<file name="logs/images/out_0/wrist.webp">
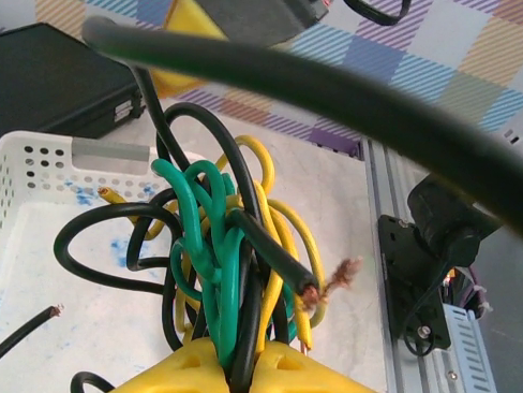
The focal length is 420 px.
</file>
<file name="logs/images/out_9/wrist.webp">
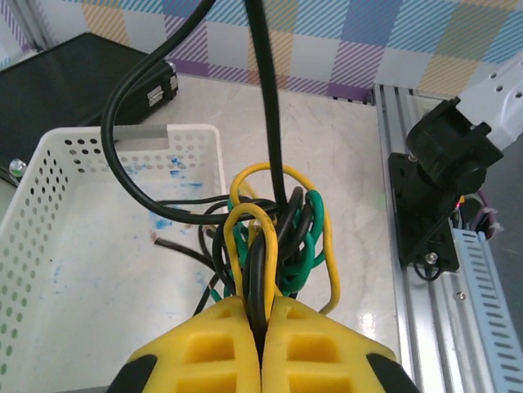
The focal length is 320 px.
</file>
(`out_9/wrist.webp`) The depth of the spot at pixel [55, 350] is 30.8 centimetres.
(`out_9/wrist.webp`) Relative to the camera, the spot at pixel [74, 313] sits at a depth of 33.0 centimetres.
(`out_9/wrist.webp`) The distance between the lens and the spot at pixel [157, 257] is 37.7 centimetres.
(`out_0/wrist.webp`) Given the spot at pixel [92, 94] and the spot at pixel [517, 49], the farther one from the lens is the spot at pixel [517, 49].
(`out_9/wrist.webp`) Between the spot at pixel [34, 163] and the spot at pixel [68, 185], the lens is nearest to the spot at pixel [34, 163].
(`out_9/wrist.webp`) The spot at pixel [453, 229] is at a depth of 43.6 centimetres.
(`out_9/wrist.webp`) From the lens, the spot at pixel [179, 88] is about 60.3 centimetres away.
